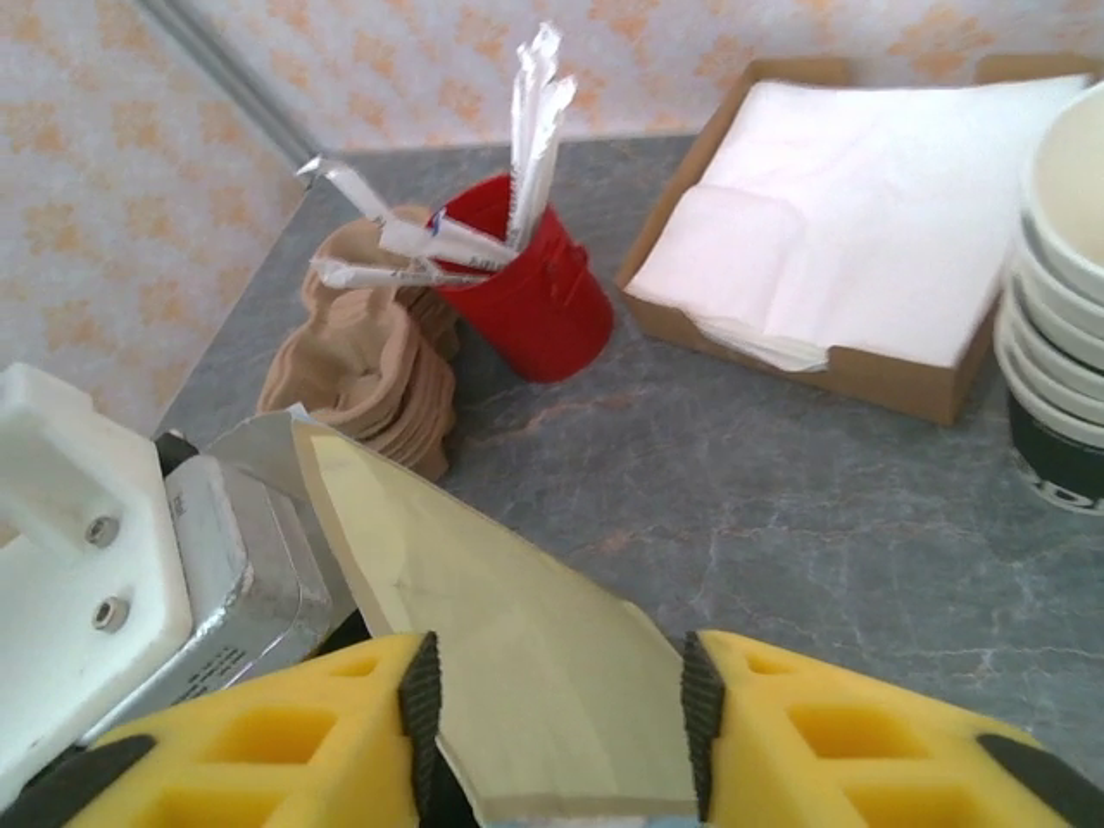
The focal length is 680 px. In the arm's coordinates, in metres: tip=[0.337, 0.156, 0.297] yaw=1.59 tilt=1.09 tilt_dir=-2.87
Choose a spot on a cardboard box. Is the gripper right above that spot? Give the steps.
Cardboard box: at (928, 392)
Where the gripper would land: (821, 790)
Error right in the image ≈ 0.090 m
Error up in the image ≈ 0.172 m
Image right, in the arm's axes = (cos(yaw), sin(yaw)) = (cos(1.59), sin(1.59)) = (-0.019, 1.000)
Image up, in the arm's axes = (-sin(yaw), cos(yaw)) = (-1.000, -0.019)
Move = error right · image right + error up · image up = 0.090 · (-0.019, 1.000) + 0.172 · (-1.000, -0.019) = (-0.174, 0.087) m
Target = tip + move = (0.337, 0.156) + (-0.174, 0.087) = (0.163, 0.243) m
Distance to move = √((-0.174)² + 0.087²) = 0.195 m
Lined up (within 0.02 m)? 0.195 ≥ 0.02, so no
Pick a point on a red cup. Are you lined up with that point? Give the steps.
Red cup: at (542, 309)
Where the gripper would land: (821, 790)
Error right in the image ≈ -0.109 m
Error up in the image ≈ 0.268 m
Image right, in the arm's axes = (cos(yaw), sin(yaw)) = (cos(1.59), sin(1.59)) = (-0.019, 1.000)
Image up, in the arm's axes = (-sin(yaw), cos(yaw)) = (-1.000, -0.019)
Move = error right · image right + error up · image up = -0.109 · (-0.019, 1.000) + 0.268 · (-1.000, -0.019) = (-0.266, -0.114) m
Target = tip + move = (0.337, 0.156) + (-0.266, -0.114) = (0.071, 0.042) m
Distance to move = √((-0.266)² + (-0.114)²) = 0.289 m
Lined up (within 0.02 m)? 0.289 ≥ 0.02, so no
